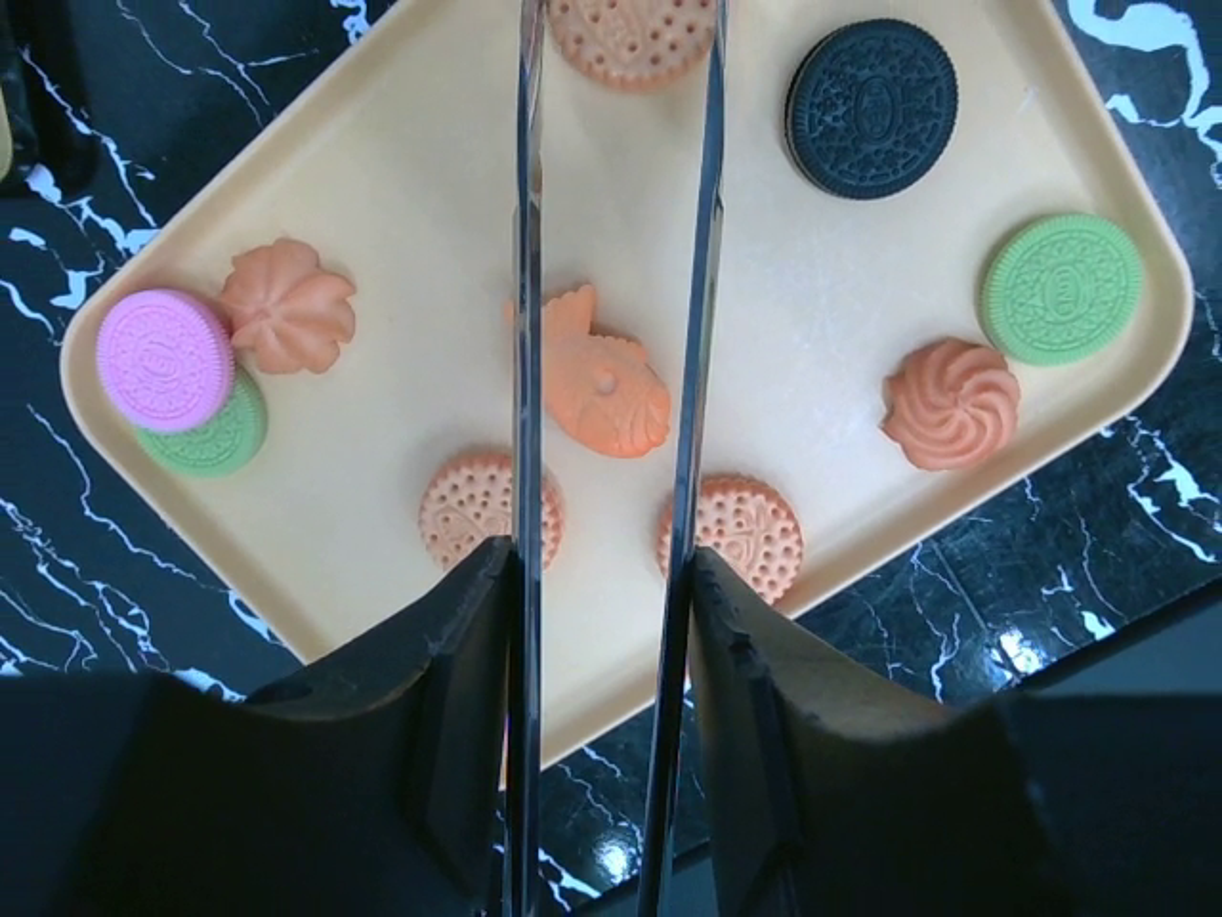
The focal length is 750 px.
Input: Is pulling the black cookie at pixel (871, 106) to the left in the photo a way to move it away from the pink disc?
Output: no
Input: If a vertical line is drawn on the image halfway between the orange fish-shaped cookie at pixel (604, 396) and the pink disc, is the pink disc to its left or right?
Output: left
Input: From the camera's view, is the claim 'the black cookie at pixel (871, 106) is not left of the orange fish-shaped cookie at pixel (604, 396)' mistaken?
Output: no
